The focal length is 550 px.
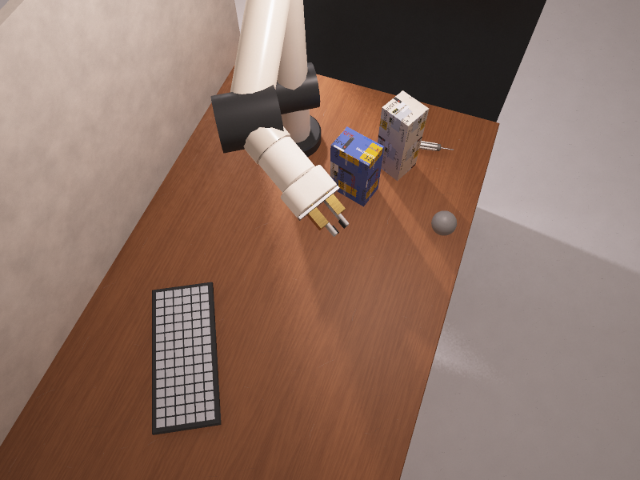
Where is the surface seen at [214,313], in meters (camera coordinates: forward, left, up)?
(1.168, 0.224, -0.156)

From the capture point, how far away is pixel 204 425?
1.048m

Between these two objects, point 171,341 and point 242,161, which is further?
point 242,161

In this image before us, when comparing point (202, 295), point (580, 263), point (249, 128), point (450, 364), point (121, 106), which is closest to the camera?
point (249, 128)

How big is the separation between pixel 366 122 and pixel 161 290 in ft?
2.181

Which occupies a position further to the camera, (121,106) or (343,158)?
(343,158)

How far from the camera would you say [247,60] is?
925mm

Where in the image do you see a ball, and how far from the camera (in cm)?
(444,222), 121.2 cm

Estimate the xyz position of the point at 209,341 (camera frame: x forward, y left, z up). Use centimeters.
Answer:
(112.5, 22.7, -20.8)

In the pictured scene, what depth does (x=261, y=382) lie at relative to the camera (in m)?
1.100

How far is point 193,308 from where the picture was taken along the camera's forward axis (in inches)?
45.64

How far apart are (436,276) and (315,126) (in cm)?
47.8

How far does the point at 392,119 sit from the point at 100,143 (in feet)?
1.954

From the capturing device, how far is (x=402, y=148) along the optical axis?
122.1 cm

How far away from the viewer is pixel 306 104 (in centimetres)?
121.7

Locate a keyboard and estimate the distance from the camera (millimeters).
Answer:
(184, 359), 1110 millimeters

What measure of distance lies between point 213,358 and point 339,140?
0.530 m

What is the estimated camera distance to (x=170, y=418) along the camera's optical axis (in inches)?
41.40

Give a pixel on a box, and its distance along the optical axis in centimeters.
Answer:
(401,134), 118.9 centimeters

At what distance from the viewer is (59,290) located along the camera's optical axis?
1.073 metres
